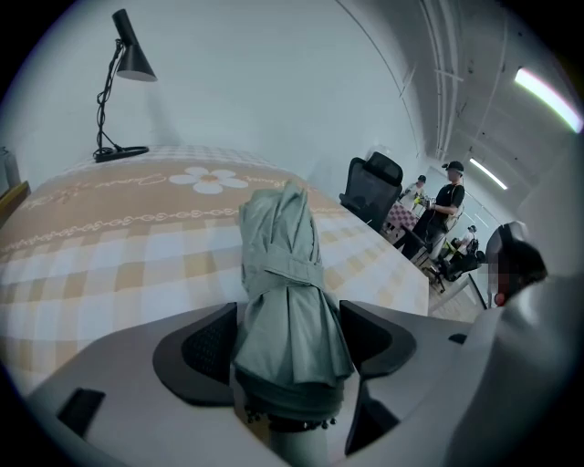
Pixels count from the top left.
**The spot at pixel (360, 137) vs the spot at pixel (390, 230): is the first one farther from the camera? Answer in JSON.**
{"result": false}

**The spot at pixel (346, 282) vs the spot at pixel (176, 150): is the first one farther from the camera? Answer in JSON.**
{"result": false}

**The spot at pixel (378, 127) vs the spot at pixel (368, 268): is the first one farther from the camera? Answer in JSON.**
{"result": true}

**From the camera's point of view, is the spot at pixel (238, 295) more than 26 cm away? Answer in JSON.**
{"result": false}

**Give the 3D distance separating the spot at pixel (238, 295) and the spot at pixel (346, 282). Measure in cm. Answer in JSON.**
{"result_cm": 13.4}

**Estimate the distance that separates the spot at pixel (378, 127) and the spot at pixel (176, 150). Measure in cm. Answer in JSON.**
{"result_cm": 179.3}

